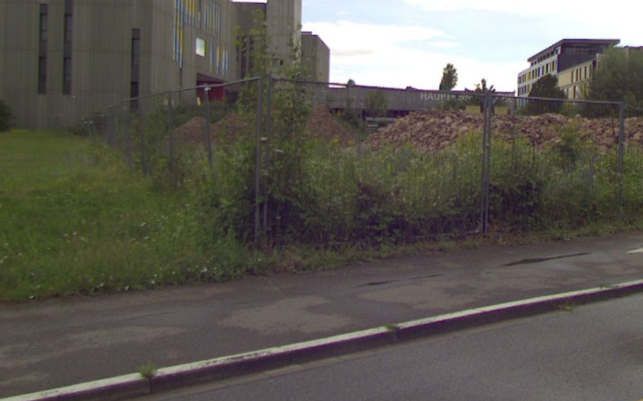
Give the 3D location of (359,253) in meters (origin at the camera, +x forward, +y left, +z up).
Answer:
(9.12, -0.44, -0.57)

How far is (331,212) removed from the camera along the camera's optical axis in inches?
382

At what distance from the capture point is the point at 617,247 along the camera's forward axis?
10486mm

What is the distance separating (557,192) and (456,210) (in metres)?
2.43

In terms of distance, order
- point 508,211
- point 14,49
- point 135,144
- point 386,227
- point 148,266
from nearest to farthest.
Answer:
point 148,266 → point 386,227 → point 508,211 → point 135,144 → point 14,49

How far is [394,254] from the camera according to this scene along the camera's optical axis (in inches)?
370

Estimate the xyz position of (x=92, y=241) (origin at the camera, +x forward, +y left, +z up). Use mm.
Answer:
(8476, 2299, -382)

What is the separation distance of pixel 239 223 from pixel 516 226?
4373mm

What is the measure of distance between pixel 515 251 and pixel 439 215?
1083mm

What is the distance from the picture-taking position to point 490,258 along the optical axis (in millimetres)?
9448

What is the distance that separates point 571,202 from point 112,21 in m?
69.4

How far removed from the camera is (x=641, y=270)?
8934mm

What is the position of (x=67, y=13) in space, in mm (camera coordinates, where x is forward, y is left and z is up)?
(75956, 23382, 16787)

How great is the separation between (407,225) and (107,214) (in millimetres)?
4494

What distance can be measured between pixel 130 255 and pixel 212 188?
9.29ft

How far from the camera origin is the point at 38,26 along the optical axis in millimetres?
76584

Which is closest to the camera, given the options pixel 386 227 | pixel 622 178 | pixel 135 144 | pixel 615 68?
pixel 386 227

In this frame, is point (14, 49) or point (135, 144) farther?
point (14, 49)

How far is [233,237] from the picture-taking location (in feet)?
28.4

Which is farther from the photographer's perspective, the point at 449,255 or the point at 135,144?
the point at 135,144

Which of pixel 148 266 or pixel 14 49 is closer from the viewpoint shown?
pixel 148 266

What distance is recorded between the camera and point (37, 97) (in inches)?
3026

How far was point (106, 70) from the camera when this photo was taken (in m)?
76.1
